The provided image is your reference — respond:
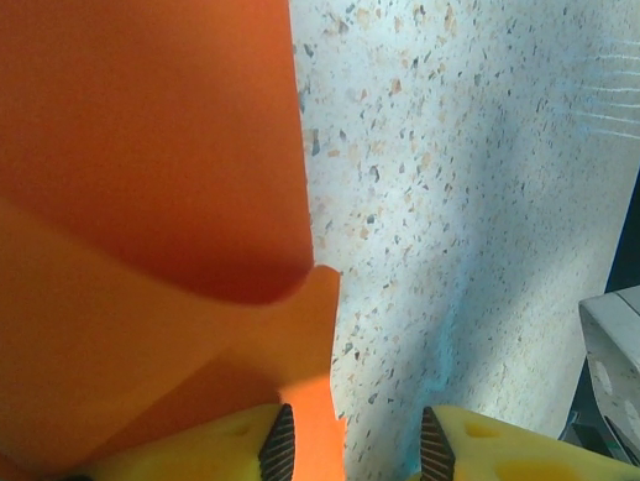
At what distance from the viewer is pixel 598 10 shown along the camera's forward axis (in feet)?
0.709

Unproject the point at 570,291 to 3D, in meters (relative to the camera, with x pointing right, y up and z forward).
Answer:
(0.185, -0.037, 0.343)

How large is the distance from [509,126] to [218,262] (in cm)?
12.8

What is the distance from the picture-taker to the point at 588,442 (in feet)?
0.500

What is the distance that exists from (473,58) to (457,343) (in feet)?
0.331

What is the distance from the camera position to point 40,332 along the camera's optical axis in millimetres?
58

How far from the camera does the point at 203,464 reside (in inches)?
2.69

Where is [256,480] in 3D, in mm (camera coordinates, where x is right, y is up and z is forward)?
(-9, -33, 65)

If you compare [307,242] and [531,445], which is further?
[307,242]

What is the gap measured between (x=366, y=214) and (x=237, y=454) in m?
0.058

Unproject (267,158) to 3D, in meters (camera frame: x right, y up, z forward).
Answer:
(-0.008, 0.013, 0.079)

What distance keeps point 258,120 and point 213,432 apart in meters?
0.050

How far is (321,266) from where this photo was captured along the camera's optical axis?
9.9 centimetres

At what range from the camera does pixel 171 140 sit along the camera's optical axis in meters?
0.065

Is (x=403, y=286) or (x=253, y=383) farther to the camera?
(x=403, y=286)

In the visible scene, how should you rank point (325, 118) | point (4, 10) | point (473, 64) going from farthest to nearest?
point (473, 64)
point (325, 118)
point (4, 10)

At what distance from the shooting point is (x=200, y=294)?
75 millimetres

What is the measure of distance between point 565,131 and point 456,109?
124mm

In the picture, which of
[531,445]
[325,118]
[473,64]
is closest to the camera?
[531,445]

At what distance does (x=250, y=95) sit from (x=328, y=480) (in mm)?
94

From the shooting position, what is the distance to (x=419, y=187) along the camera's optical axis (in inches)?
4.90

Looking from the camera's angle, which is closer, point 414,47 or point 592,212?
point 414,47

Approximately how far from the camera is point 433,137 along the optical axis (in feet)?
0.406
